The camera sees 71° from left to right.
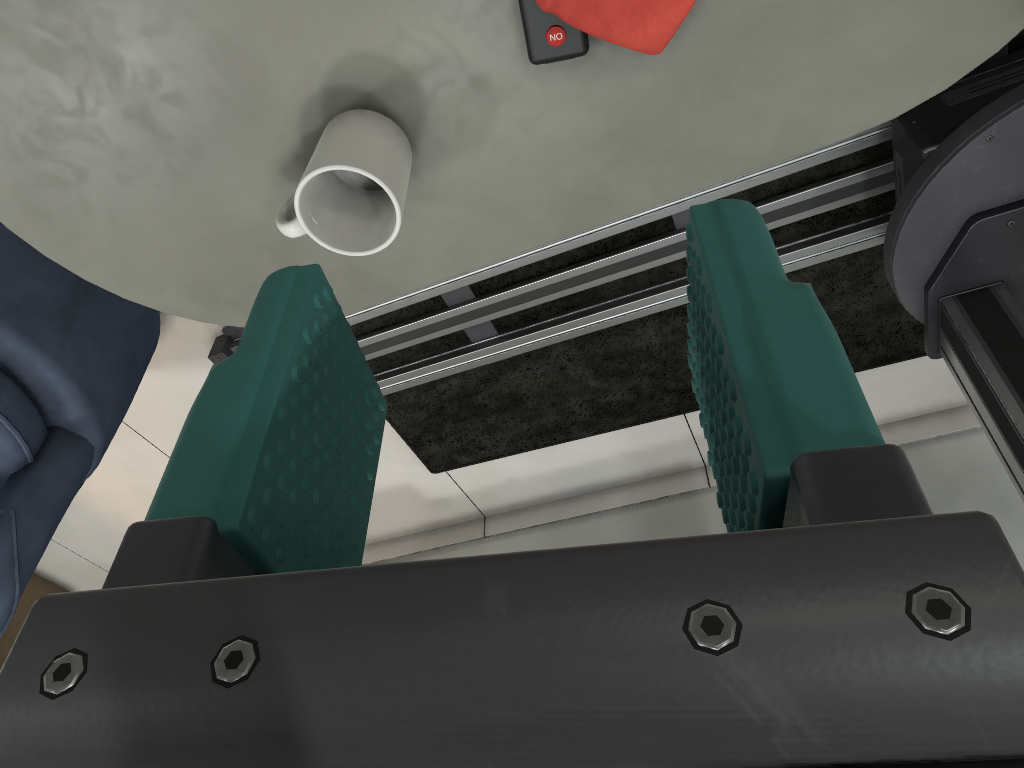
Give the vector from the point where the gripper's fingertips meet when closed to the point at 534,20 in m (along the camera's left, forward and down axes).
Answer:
(-0.015, 0.383, -0.248)

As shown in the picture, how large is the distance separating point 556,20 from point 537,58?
0.030 m

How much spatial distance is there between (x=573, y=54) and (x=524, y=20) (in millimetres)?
43

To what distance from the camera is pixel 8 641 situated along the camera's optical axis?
6.792ft

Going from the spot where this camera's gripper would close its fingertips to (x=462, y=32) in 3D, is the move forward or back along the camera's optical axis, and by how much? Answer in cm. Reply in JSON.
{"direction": "forward", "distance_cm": 40.7}

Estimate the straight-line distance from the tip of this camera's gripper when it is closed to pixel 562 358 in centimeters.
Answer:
136.2

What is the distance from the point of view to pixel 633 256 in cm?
127.0

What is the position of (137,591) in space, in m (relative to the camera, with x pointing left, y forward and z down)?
(0.039, 0.074, 0.021)

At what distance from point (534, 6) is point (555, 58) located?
4.0cm

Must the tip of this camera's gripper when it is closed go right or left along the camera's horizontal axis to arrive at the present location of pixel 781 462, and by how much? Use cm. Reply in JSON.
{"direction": "right", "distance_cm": 2.8}

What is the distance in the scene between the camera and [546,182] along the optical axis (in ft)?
2.057

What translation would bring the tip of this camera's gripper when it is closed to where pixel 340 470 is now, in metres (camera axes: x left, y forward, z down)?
(0.029, -0.013, 0.026)

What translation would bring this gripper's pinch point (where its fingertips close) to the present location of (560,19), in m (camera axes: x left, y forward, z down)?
(-0.034, 0.383, -0.249)

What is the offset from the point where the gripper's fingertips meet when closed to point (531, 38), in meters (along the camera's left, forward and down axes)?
(-0.013, 0.393, -0.240)

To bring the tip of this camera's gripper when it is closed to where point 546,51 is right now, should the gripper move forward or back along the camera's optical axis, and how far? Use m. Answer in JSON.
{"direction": "forward", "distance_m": 0.399}

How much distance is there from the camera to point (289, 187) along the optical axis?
0.635 m

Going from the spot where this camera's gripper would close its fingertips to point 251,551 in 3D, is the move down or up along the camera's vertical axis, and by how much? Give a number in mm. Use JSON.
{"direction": "down", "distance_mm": 33}

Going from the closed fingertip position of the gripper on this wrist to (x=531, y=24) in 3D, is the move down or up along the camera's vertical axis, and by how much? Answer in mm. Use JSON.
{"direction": "up", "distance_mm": 246}

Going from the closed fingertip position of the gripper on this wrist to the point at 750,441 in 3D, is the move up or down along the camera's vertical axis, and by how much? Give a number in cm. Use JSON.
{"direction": "down", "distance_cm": 1.9}

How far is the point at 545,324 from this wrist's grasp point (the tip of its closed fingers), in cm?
126.7
